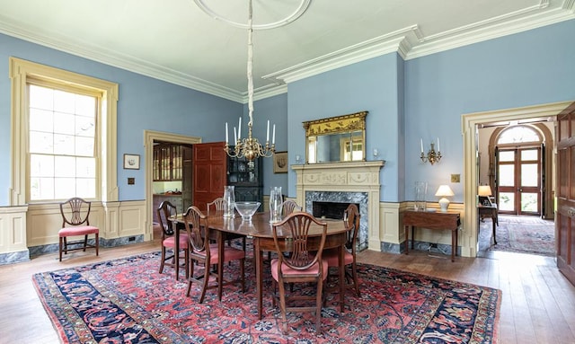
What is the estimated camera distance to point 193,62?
5.52 meters

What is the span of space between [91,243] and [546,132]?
39.9ft

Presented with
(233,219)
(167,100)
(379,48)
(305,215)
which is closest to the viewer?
(305,215)

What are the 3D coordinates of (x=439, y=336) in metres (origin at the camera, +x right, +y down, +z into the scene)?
(1.16, 1.25, 2.19)

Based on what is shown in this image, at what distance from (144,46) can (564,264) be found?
6799 millimetres

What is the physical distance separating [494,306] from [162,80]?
6431 mm

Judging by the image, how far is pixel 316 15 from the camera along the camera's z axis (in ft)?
13.1

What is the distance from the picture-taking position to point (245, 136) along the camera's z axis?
757 centimetres

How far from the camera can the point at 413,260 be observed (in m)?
4.28

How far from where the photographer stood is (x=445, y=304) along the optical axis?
108 inches

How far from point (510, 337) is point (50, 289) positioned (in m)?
4.36

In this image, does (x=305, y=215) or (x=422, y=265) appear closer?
(x=305, y=215)

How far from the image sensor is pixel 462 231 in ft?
14.8

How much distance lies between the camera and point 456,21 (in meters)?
4.13

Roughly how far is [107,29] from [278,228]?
13.3ft

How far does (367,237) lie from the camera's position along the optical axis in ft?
16.3

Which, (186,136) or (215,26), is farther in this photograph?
(186,136)

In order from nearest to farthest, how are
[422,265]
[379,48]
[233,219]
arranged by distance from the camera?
[233,219]
[422,265]
[379,48]

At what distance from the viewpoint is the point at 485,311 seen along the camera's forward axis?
258cm

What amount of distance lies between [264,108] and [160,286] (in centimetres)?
502

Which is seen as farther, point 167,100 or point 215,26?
point 167,100

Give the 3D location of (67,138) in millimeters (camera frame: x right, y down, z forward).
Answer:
(-3847, -582, 5043)

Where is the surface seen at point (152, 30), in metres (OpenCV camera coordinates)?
(-2.05, -2.14, 4.36)
